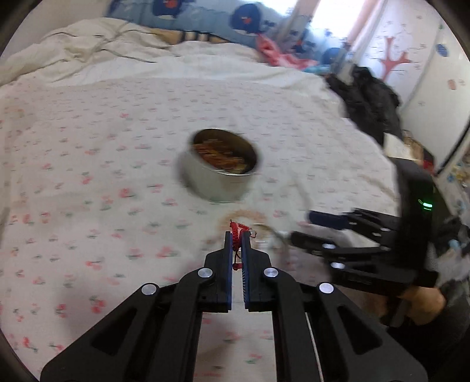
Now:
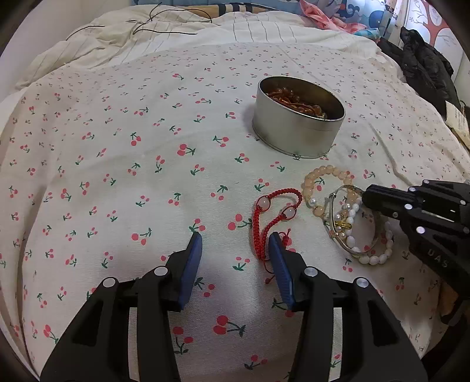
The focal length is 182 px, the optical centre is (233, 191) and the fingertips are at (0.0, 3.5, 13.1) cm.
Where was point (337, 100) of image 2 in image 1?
[255, 152]
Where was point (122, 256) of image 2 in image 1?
[80, 279]
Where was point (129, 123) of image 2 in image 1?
[81, 161]
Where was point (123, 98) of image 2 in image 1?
[77, 133]
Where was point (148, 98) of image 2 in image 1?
[98, 137]
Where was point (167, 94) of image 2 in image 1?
[115, 135]
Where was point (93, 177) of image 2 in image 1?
[52, 208]
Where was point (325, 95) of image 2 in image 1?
[246, 146]
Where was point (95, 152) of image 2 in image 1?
[52, 184]
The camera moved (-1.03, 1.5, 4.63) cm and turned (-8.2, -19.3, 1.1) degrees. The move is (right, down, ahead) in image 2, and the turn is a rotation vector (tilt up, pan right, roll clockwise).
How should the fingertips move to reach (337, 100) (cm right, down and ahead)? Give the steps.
Same point in image 1: (255, 152)
Lens distortion: too large to triangulate
Depth ~ 16.5 cm
Right of the camera ~ 12.0 cm
Down from the camera ~ -10.5 cm
From the fingertips = (right, down, depth) - fingertips = (12.0, -10.5, 16.5) - (0.0, 3.5, 13.1) = (12.0, -14.0, 3.4) cm
Between the fingers? no
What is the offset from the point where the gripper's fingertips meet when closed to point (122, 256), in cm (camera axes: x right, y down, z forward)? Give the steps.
Same point in image 1: (80, 279)
Lens distortion: too large to triangulate
Depth ~ 11.2 cm
Right of the camera ~ -8.4 cm
Down from the camera ~ 4.9 cm
From the fingertips = (right, down, depth) - fingertips = (-8.4, 4.9, 11.2) - (0.0, 3.5, 13.1) = (-8.4, 1.4, -1.9) cm
Between the fingers? no
